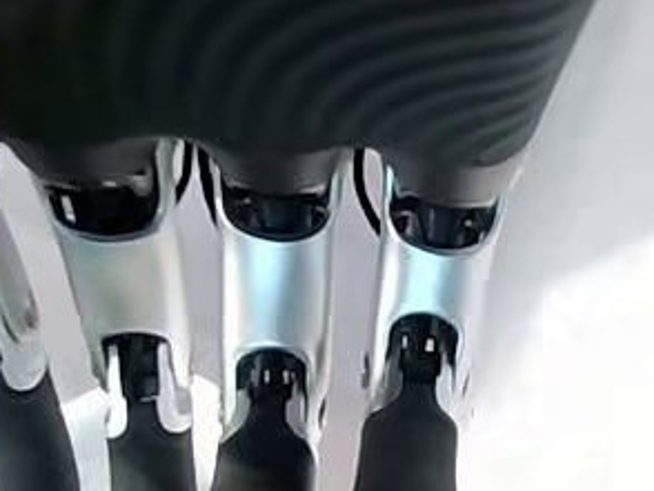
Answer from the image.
depth check: pixel (x=90, y=78) beyond pixel (x=236, y=416)? Yes or no?
Answer:
no
depth check: pixel (x=410, y=87) beyond pixel (x=401, y=349)? Yes or no?
Answer:
no
depth check: pixel (x=14, y=129) beyond pixel (x=428, y=363)? Yes or no?
Answer:
no
Please verify whether the lens is less than 20 centimetres from pixel (x=110, y=303). Yes or no?
Answer:
yes
Distance between pixel (x=410, y=87) and pixel (x=90, y=78) please
(Unit: centimetres) Roughly is fine. Leave out the unit.
Answer:
3
Calculate the distance from pixel (x=401, y=349) to pixel (x=236, y=416). (Unit: centimetres) Roughly is fine. Leave out the unit.
Answer:
3
